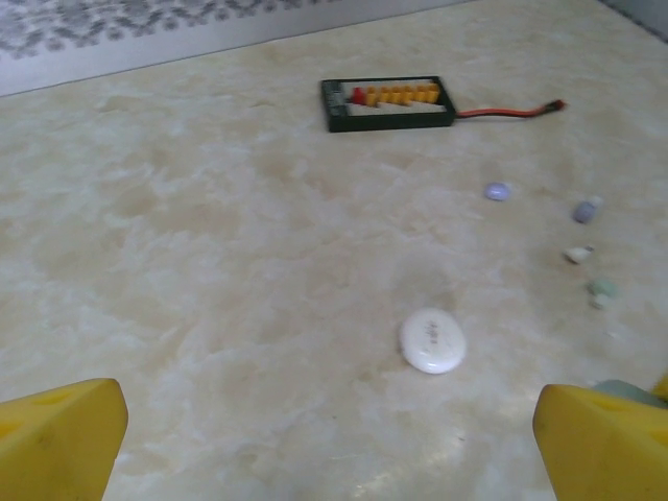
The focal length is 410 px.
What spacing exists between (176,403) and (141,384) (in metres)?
0.030

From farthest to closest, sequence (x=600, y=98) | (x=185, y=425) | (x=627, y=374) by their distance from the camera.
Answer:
(x=600, y=98)
(x=627, y=374)
(x=185, y=425)

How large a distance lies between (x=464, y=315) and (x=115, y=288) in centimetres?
28.0

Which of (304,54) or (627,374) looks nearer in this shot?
(627,374)

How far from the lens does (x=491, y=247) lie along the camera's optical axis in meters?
0.369

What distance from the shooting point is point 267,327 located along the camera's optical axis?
0.314 metres

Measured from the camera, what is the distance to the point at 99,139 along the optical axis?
410 millimetres

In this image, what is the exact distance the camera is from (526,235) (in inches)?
14.97

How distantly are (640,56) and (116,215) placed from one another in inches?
27.47

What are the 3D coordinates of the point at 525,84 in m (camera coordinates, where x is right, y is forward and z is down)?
(0.250, 0.512, -0.214)

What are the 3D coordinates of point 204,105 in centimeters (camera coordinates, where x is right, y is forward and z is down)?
(-13.5, 44.8, -16.2)

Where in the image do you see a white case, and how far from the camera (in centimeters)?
[433, 340], 29.4 centimeters

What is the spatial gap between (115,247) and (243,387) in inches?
6.47

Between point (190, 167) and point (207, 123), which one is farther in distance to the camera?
point (207, 123)

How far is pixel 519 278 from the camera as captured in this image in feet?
1.161

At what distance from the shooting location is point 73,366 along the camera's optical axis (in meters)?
0.288

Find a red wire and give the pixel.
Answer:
(495, 112)

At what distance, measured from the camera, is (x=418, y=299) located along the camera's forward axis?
1.103ft

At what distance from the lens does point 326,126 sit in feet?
1.450
